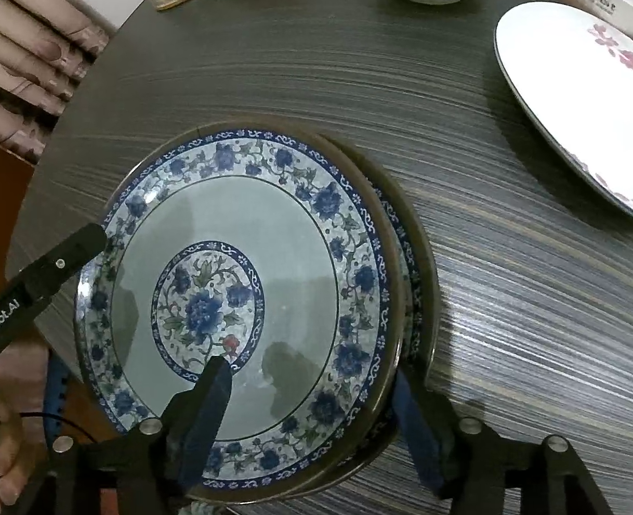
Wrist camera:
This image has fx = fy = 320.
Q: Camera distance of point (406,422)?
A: The depth is 9.0 centimeters.
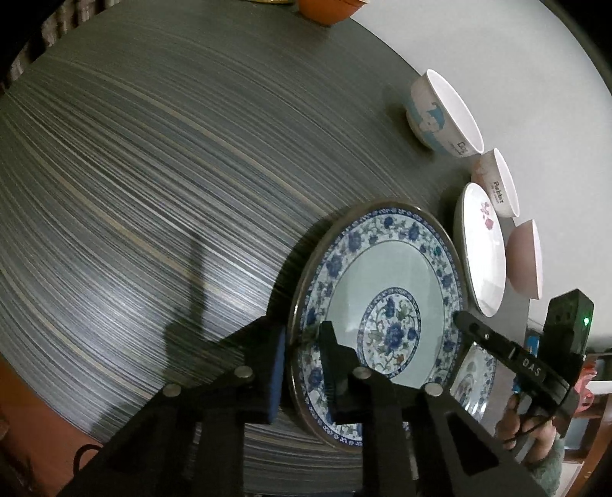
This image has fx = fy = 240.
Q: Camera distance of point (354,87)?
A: The depth is 20.4 centimeters.
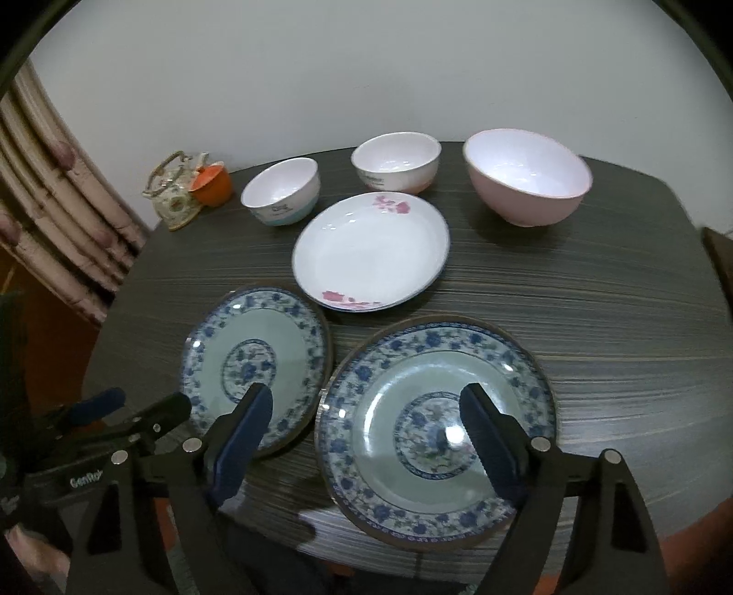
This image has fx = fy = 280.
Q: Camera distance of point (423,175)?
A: The depth is 31.6 centimeters.
